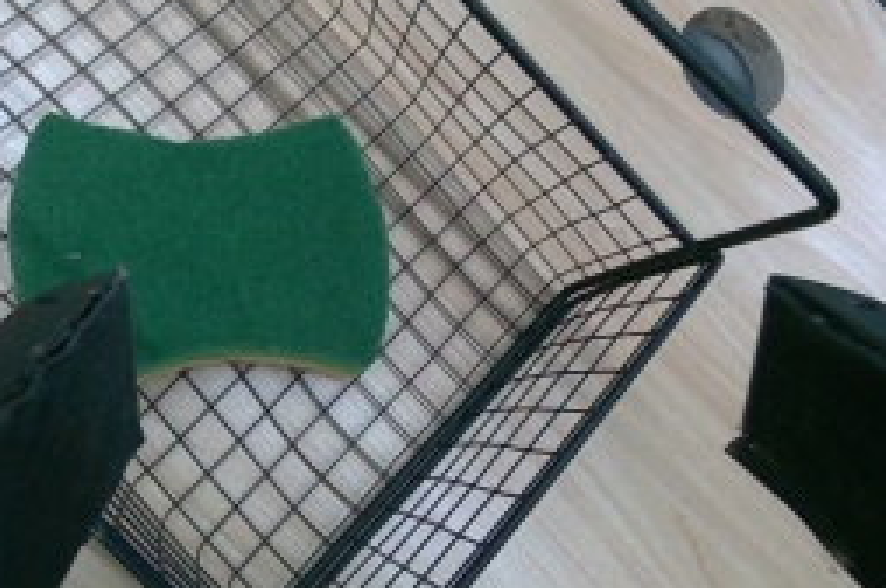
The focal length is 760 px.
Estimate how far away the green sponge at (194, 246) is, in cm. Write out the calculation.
True size: about 9.7 cm
Opposite edges: (12, 244), (386, 249)
Size in the image = sqrt((386 - 12)^2 + (249 - 244)^2) = 374 px
Depth = focal length * true size / size in the image = 760 * 9.7 / 374 = 19.7 cm
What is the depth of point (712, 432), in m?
0.27
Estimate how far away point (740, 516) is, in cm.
26.1
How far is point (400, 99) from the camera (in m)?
0.26
